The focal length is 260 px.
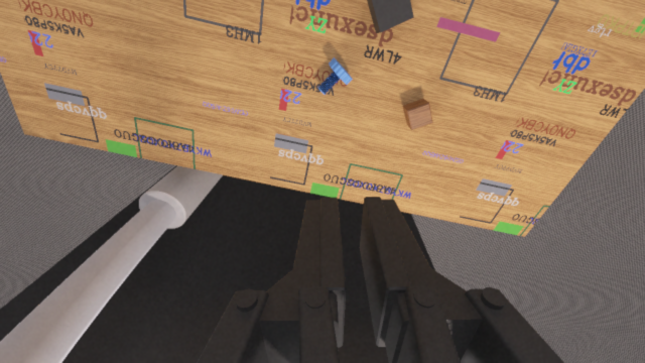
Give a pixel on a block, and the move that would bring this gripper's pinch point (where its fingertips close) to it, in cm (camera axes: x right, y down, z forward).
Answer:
(389, 13), offset (6.9, -21.6, 20.5)

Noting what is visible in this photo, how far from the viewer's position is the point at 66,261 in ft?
1.916

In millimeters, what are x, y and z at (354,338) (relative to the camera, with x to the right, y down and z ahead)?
(71, 351, 573)

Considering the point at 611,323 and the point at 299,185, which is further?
the point at 611,323

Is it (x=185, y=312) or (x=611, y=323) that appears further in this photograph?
(x=611, y=323)

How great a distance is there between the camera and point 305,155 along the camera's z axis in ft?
1.460

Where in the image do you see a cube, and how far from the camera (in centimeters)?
(417,114), 37.0 centimeters

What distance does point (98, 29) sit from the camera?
0.363m

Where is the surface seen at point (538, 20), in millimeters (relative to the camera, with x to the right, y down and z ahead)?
(283, -210, 335)

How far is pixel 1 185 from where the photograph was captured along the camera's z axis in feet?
4.536

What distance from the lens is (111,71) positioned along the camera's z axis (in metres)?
0.390

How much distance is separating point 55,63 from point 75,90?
0.134 ft

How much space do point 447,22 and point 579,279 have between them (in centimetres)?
199.3

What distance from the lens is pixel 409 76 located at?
375 millimetres

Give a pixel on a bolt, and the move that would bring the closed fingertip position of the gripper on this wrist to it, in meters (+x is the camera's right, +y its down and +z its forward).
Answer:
[335,77], offset (0.007, -0.162, 0.258)

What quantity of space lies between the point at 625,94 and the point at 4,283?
3.164 metres

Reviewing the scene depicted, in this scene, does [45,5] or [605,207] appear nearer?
[45,5]

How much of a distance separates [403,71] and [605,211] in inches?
64.24

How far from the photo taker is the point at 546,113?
0.392m

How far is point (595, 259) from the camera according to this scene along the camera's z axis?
145.3 cm
